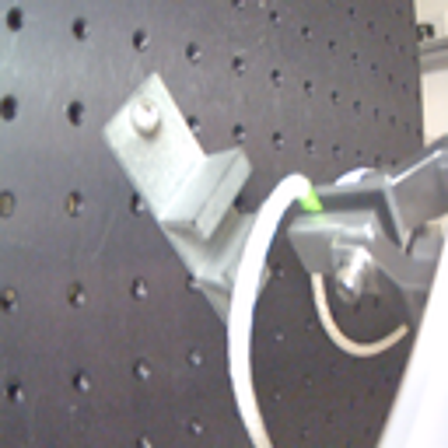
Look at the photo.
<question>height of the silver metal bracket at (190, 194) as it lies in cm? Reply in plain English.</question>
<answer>The silver metal bracket at (190, 194) rises 2.8 cm from the work surface.</answer>
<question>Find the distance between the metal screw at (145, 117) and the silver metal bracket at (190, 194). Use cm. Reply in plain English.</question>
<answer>In the real scene, the metal screw at (145, 117) and the silver metal bracket at (190, 194) are separated by 2.7 cm, point to point.</answer>
